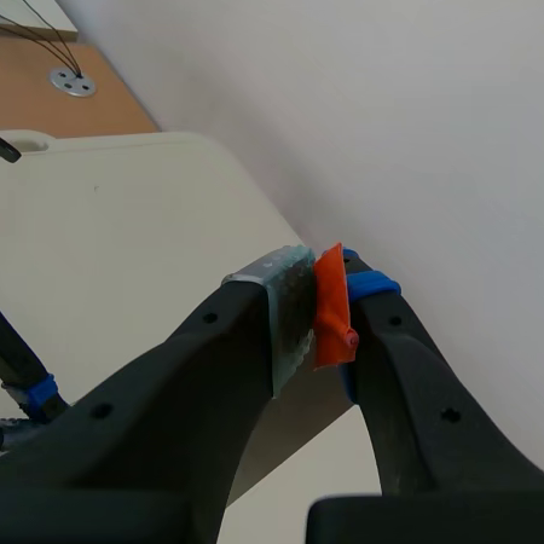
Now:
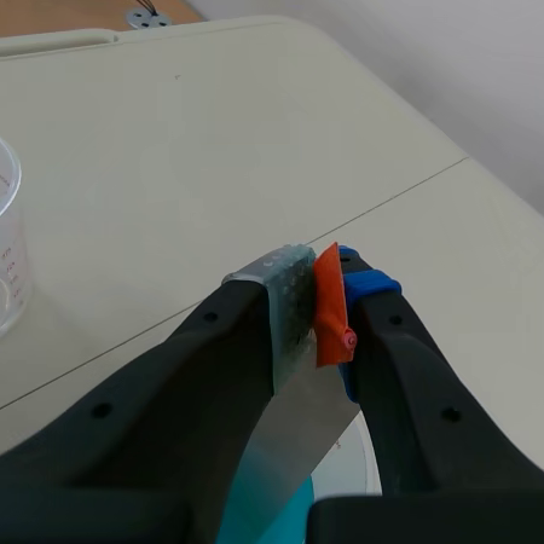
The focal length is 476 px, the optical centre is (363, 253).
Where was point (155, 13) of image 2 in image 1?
[79, 76]
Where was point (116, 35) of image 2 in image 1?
[46, 141]
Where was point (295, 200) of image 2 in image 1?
[180, 309]
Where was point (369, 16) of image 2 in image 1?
[274, 134]
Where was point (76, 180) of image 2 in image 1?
out of view
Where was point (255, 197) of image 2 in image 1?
[147, 304]
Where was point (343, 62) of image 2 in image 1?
[242, 182]
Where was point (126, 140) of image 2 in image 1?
[44, 245]
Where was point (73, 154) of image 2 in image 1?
out of view
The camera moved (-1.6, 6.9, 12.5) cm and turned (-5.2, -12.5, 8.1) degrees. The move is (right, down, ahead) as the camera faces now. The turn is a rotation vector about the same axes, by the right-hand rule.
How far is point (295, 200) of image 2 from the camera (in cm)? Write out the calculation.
Same point in image 1: (180, 309)
Lens distortion: small
Without the rotation = (180, 309) rotated by (5.2, 12.5, -8.1) degrees = (298, 280)
Parallax in y = 280 - 200 = 80 px
Pixels from centre = 280 - 253 = 27 px
Depth = (focal length · move down - pixels from centre · move ahead) / parallax = (476 · 6.9 - 27 · 12.5) / 80 = (3284.4 - 337.5) / 80 = 2946.9 / 80 = 36.8 cm
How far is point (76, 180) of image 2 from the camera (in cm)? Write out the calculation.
Same point in image 1: out of view, so can't triangulate
Depth by eye ≈ 31.0 cm
